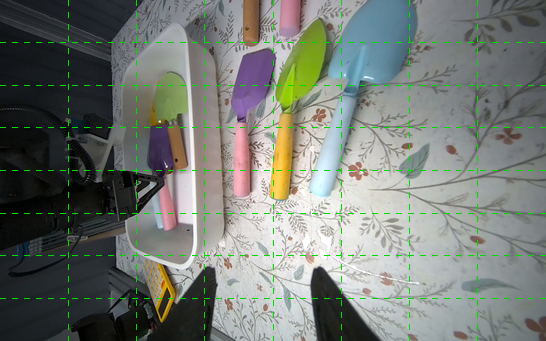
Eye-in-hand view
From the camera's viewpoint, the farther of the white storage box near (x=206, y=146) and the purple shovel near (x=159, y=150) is the purple shovel.
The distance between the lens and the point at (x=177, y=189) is 40.5 cm.
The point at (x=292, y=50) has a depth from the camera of 26.0 cm.
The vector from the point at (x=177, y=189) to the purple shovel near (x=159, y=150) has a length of 8.2 cm.
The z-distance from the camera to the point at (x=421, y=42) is 18.7 cm.
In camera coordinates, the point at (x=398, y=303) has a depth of 20.0 cm.
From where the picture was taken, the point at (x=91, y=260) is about 61.1 cm away.
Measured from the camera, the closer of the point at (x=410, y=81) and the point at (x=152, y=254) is the point at (x=410, y=81).
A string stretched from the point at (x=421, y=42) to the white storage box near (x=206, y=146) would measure 27.2 cm.
